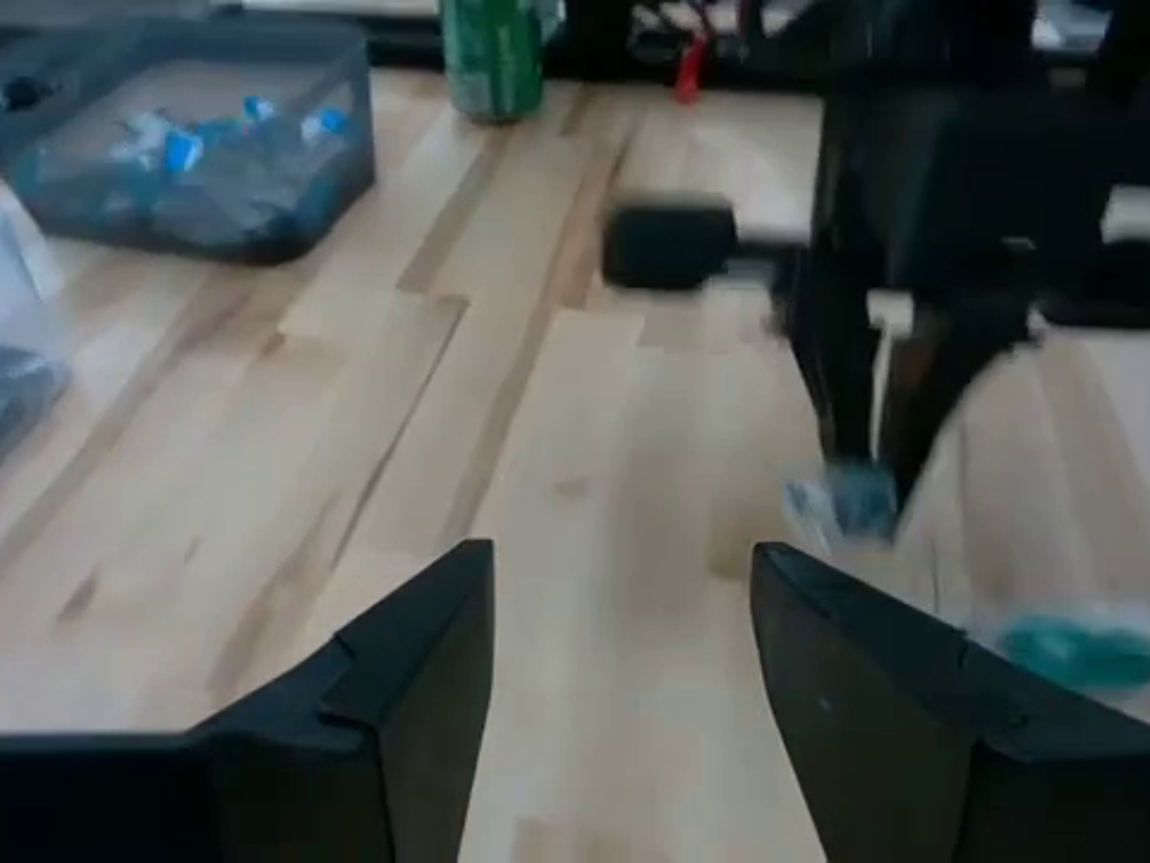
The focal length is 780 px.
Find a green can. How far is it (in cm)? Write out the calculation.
Location: (482, 92)
Opposite edges: (446, 61), (540, 61)
Span in pixels = 540 - 446 = 94 px
Actual span: about 6.1 cm
Distance = focal length * actual span / span in pixels = 780 * 6.1 / 94 = 50.6 cm
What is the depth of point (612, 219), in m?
0.23
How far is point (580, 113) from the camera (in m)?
0.54
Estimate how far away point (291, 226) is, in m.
0.41
